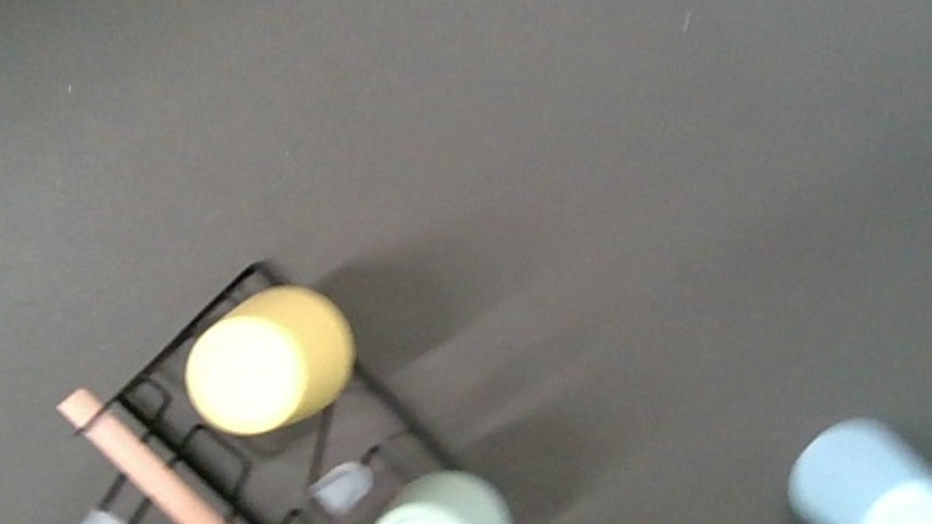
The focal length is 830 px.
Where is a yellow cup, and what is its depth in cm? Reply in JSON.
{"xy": [273, 359], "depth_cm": 39.1}
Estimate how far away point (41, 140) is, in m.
0.51
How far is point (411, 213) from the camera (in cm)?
52.9
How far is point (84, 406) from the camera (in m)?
0.37
